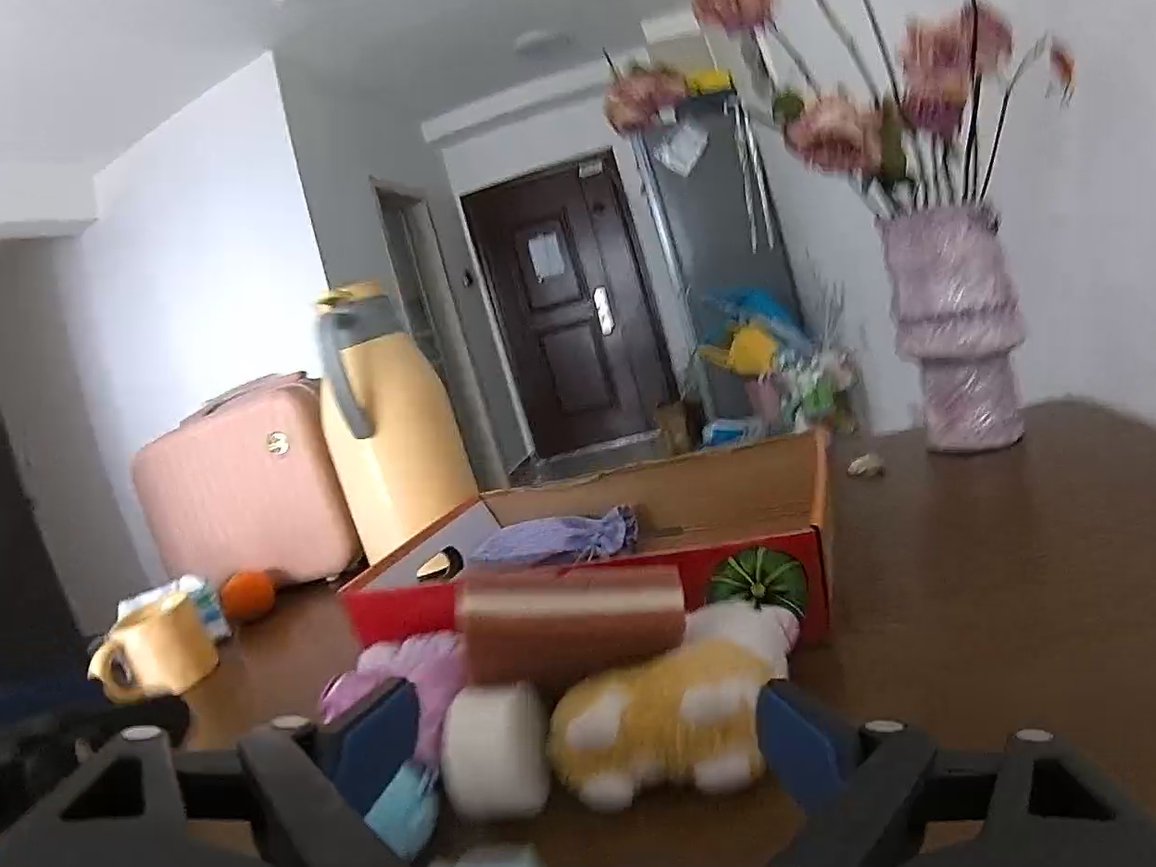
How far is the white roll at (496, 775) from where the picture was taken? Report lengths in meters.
I'd estimate 0.288 meters.
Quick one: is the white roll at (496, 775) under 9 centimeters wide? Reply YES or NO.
YES
